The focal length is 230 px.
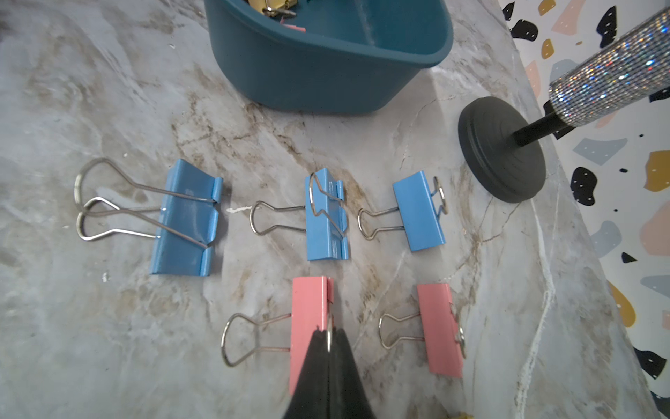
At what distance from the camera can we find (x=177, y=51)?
0.153 meters

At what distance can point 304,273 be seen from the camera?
144mm

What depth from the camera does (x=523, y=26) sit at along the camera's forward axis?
0.387m

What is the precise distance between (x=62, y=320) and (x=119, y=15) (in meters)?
0.163

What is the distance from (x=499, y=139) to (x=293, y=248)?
22.6cm

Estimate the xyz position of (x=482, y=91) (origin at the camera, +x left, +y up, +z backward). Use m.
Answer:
(-0.185, 0.131, -0.285)

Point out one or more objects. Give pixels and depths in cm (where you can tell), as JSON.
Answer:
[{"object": "table", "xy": [108, 326], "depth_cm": 10.5}, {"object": "pink clip", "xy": [309, 308]}]

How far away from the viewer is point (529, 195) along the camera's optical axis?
0.771 ft

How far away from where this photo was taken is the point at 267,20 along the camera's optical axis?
0.101 metres

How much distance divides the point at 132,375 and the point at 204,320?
3.2 centimetres

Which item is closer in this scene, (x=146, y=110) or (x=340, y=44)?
(x=340, y=44)

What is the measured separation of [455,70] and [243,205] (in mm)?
282

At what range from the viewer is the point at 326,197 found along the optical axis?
0.140m

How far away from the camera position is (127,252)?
0.115 m

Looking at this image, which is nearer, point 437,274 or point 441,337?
point 441,337

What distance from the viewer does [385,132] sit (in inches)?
8.02

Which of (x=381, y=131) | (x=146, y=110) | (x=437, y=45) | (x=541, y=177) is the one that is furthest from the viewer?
(x=541, y=177)

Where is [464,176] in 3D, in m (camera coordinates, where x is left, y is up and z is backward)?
(-0.130, 0.028, -0.227)
